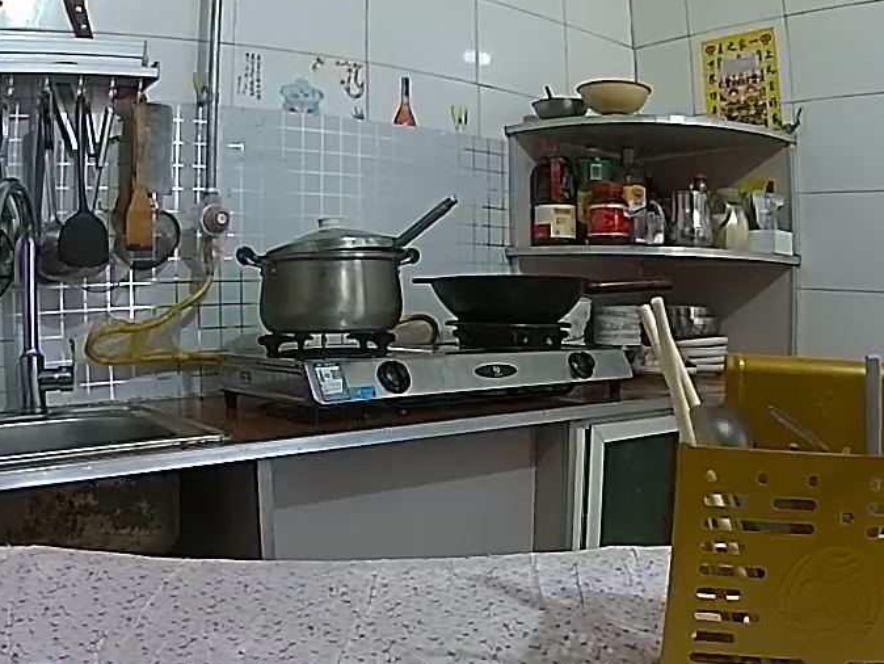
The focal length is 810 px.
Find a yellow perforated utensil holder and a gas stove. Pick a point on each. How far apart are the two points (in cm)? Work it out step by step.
Yellow perforated utensil holder: pixel (846, 566), depth: about 31.6 cm
Gas stove: pixel (278, 377), depth: about 126.8 cm
Gap in the image plane: about 43.3 cm
Depth gap = 126.8 - 31.6 = 95.2 cm
Distance = sqrt(gap in the image plane^2 + depth gap^2) = sqrt(43.3^2 + 95.2^2) = 104.6 cm
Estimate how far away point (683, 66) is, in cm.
210.3
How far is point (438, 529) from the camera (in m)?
1.34
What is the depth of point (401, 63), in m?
1.79
